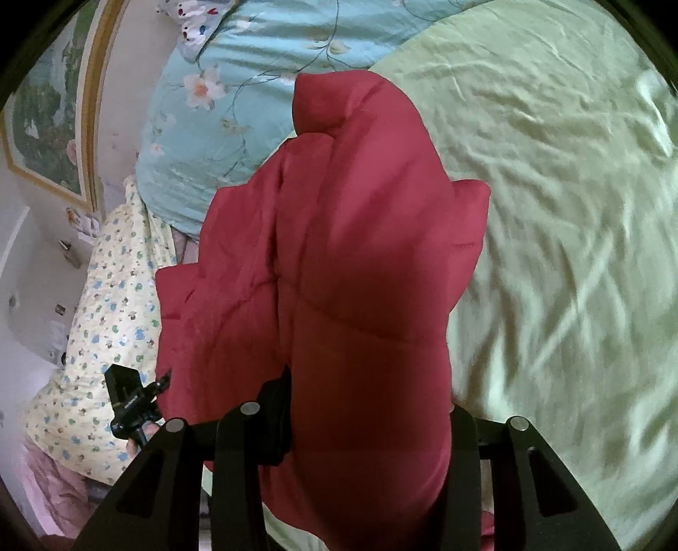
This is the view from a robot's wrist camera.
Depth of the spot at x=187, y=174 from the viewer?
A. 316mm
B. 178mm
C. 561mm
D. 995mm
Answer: C. 561mm
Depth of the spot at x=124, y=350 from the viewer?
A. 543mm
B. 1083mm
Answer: A. 543mm
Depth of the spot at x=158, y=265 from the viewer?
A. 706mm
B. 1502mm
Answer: A. 706mm
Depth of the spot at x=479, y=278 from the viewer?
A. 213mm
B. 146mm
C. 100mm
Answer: B. 146mm
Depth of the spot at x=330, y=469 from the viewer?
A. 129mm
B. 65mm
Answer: B. 65mm
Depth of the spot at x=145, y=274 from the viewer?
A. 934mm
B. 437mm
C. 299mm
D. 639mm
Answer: D. 639mm
